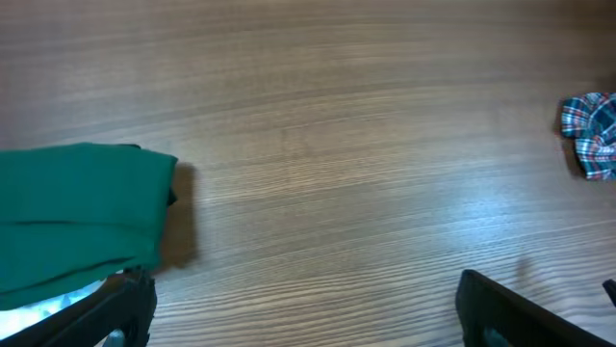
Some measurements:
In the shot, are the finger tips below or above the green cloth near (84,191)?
below

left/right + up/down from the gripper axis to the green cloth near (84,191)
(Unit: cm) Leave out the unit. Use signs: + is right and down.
-24.3, 9.2

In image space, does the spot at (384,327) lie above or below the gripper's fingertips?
below

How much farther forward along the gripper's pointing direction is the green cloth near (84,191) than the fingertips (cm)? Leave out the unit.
22.2

